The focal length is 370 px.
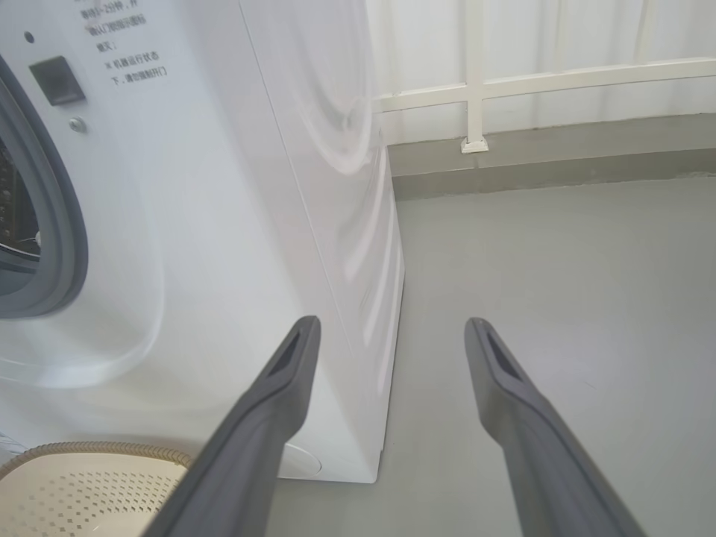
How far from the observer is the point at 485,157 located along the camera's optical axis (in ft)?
3.403

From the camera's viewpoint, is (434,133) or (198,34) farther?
(434,133)

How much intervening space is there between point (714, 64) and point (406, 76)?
785 mm

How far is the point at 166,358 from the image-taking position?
1.027 feet

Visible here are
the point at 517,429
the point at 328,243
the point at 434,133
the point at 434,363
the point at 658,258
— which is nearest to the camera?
the point at 517,429

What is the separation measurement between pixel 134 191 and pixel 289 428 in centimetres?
21.4

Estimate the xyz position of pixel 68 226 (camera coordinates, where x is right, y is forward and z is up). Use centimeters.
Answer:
(-20.3, 26.5, 2.9)

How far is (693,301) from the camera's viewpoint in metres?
0.573

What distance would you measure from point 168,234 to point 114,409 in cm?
27.6

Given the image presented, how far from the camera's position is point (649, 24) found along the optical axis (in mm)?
868

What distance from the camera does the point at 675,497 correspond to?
1.176 feet

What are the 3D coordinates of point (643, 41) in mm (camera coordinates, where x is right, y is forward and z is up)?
(705, 885, 566)

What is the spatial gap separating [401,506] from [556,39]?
1.122 metres

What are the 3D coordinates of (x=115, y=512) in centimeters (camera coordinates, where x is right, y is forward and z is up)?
(-32.6, 47.2, -32.5)

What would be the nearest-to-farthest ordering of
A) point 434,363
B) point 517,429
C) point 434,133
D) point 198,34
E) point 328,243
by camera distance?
point 517,429 → point 198,34 → point 328,243 → point 434,363 → point 434,133

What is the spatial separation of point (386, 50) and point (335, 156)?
874 mm

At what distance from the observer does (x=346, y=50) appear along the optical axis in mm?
407

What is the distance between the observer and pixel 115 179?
23.5 centimetres

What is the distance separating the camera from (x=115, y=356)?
0.350 metres

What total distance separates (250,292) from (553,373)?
0.474 m

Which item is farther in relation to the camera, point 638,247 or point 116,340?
point 638,247

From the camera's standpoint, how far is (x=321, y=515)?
42.6cm

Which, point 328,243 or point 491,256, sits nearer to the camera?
point 328,243
